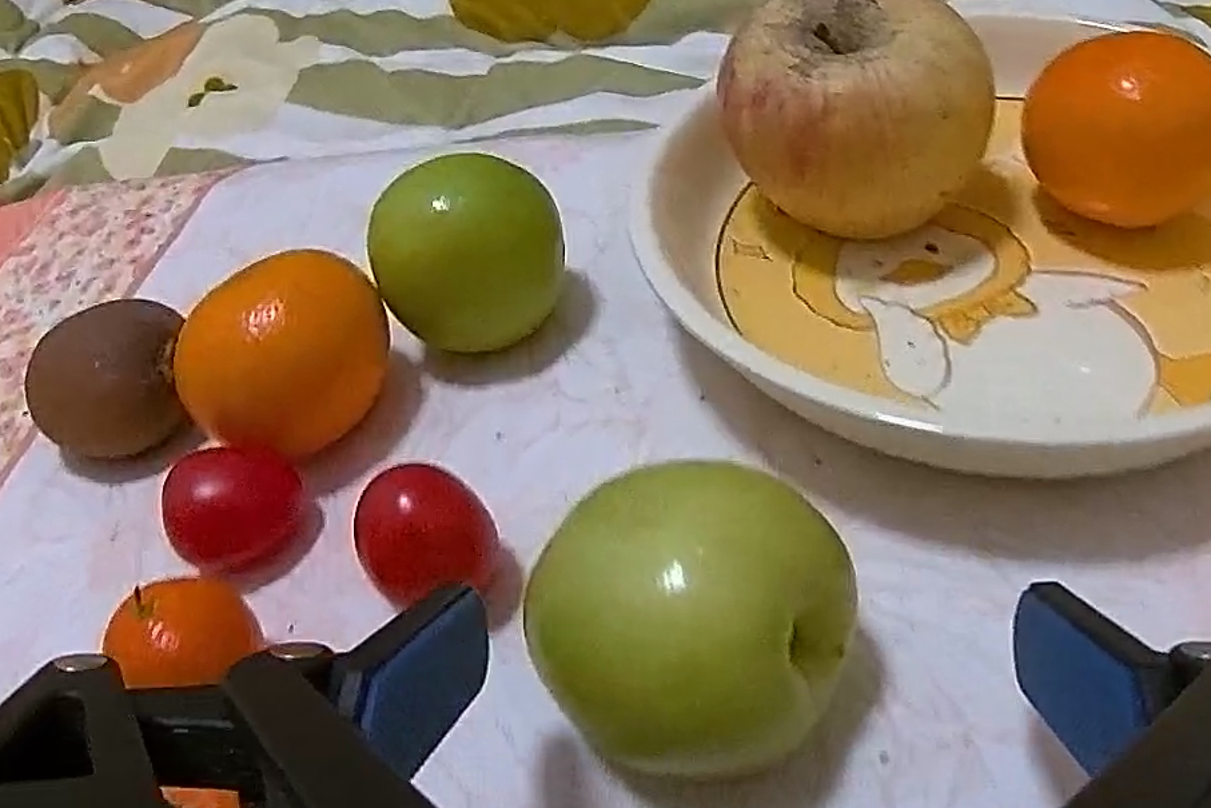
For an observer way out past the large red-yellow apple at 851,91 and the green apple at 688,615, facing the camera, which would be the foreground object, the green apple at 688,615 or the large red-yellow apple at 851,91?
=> the large red-yellow apple
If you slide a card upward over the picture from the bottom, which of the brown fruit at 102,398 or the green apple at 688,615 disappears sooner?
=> the green apple
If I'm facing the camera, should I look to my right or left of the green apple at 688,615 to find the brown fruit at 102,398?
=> right
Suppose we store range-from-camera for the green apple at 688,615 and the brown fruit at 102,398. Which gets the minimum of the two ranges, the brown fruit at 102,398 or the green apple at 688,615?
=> the green apple
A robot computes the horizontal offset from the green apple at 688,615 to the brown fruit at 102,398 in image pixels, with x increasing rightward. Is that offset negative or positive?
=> negative
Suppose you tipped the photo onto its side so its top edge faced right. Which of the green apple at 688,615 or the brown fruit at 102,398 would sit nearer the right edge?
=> the brown fruit
